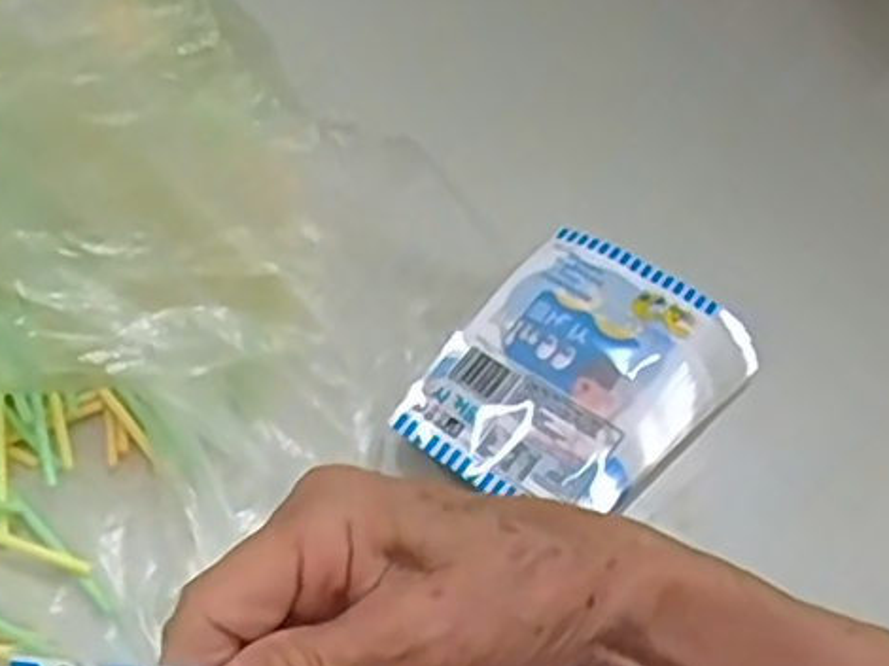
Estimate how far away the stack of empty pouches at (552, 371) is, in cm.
36.9
